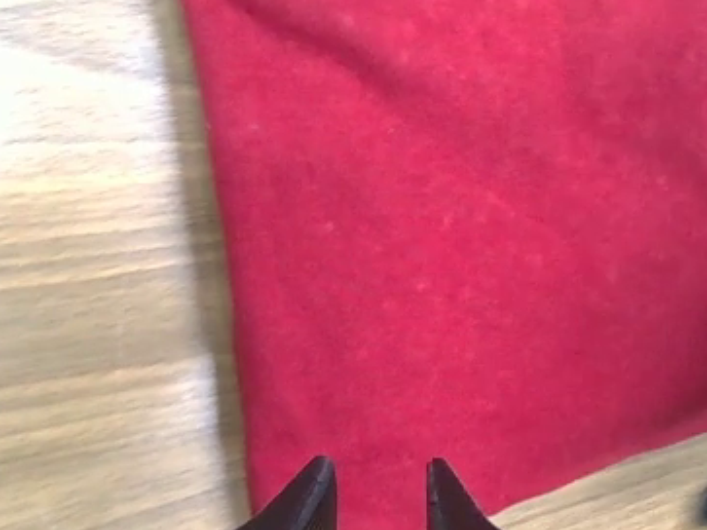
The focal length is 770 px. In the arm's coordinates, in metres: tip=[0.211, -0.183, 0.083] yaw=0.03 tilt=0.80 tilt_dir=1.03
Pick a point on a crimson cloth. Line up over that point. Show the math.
Crimson cloth: at (530, 141)
Spot straight below the gripper: (271, 405)
Offset right in the picture: about 0.083 m
Offset up in the picture: about 0.070 m
Picture right, in the arm's axes = (cos(yaw), sin(yaw)) = (cos(0.03), sin(0.03)) = (1.000, 0.030)
Picture up, in the arm's axes = (-sin(yaw), cos(yaw)) = (-0.030, 1.000)
Move = offset right * picture right + offset up * picture up = 0.083 * (1.000, 0.030) + 0.070 * (-0.030, 1.000) = (0.081, 0.072) m
Goal = tip + move = (0.211, -0.183) + (0.081, 0.072) = (0.292, -0.111) m
Length of the move = sqrt(0.081^2 + 0.072^2) = 0.108 m
Lined up already (within 0.02 m)? 0.108 >= 0.02, so no
